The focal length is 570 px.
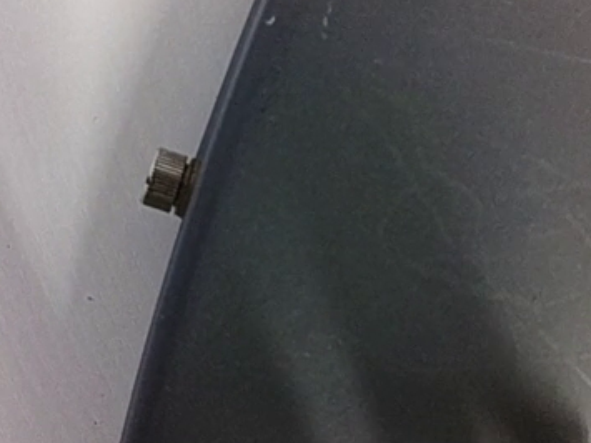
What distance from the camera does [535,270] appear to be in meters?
0.09

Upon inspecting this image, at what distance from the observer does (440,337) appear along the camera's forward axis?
0.08 meters

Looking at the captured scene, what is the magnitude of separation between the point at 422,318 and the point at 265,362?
0.077ft

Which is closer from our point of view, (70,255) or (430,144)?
(430,144)

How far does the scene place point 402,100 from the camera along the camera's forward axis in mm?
77

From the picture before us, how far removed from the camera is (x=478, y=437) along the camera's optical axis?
85mm

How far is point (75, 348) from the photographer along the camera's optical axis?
0.11m

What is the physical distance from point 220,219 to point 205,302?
1.1 centimetres

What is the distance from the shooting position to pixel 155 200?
91 mm

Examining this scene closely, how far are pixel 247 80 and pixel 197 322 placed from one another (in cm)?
3.2

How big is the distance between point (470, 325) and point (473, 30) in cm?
4.5

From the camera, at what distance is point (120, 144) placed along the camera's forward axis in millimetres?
110

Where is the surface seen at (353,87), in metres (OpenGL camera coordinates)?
(0.008, 0.018, -0.075)

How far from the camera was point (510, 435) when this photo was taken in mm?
86

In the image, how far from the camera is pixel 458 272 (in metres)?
0.08

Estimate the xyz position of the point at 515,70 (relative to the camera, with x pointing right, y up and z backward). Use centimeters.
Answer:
(3.4, 2.3, -8.2)

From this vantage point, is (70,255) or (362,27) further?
(70,255)

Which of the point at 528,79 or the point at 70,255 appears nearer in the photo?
the point at 528,79

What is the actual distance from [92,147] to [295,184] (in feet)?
0.18

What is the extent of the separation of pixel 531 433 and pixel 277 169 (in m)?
0.06

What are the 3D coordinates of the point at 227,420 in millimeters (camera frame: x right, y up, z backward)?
(-9, -27, -74)
